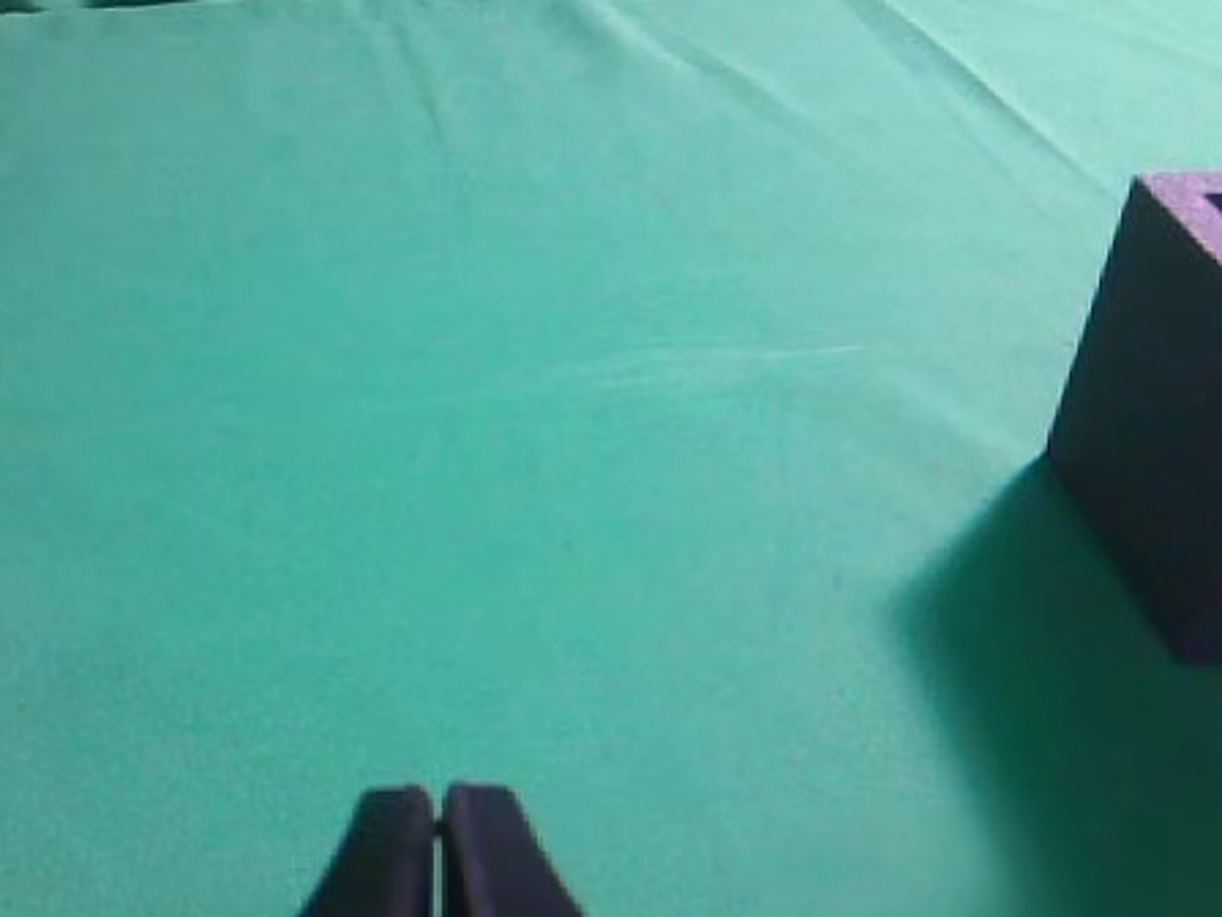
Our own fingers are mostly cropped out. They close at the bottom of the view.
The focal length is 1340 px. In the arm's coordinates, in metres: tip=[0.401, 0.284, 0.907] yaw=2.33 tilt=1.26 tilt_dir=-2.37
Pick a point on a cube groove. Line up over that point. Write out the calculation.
Cube groove: at (1185, 457)
Going straight down, the gripper lands: below the image
Offset right in the image: about 0.156 m
Offset up in the image: about 0.163 m
Image right, in the arm's axes = (cos(yaw), sin(yaw)) = (cos(2.33), sin(2.33)) = (-0.688, 0.725)
Image up, in the arm's axes = (-sin(yaw), cos(yaw)) = (-0.725, -0.688)
Move = offset right * image right + offset up * image up = 0.156 * (-0.688, 0.725) + 0.163 * (-0.725, -0.688) = (-0.226, 0.001) m
New position = tip + move = (0.401, 0.284) + (-0.226, 0.001) = (0.175, 0.285) m
Distance to move = sqrt((-0.226)^2 + 0.001^2) = 0.226 m
Lined up before moving (within 0.02 m)? 0.226 >= 0.02, so no
